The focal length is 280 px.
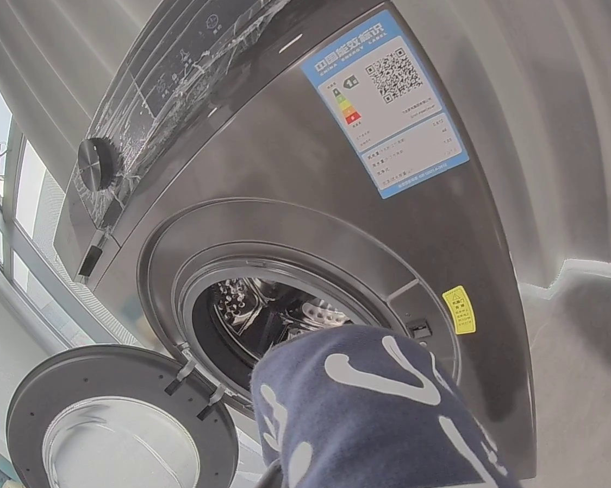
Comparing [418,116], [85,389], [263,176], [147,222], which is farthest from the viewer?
[85,389]

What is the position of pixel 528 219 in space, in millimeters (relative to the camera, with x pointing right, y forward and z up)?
(590, 649, 96)

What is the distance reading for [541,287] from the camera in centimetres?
71.0

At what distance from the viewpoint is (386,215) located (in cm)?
21.3

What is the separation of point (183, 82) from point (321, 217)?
153 mm

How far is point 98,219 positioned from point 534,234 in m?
0.941

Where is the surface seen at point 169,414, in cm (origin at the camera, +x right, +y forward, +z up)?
(-24.0, 39.8, -28.4)

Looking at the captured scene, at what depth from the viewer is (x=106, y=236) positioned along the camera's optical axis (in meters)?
0.328

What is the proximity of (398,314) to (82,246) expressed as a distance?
0.437 metres

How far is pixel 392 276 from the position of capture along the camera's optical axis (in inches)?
9.53

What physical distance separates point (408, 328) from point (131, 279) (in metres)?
0.374

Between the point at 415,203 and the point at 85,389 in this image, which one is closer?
the point at 415,203

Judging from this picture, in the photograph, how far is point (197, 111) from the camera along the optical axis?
0.216 m

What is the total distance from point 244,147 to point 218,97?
1.74 inches

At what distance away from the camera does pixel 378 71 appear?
17.0 cm

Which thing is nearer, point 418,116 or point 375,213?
point 418,116

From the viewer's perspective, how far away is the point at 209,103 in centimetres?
21.1

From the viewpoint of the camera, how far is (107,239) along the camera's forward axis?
1.096ft

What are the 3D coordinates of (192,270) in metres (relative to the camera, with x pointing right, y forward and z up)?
(-0.137, 0.330, -0.029)

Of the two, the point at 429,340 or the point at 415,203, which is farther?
the point at 429,340

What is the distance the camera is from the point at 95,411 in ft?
1.128

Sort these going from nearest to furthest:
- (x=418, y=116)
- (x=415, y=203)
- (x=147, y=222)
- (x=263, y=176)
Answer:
(x=418, y=116), (x=415, y=203), (x=263, y=176), (x=147, y=222)

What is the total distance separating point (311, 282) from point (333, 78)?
175mm
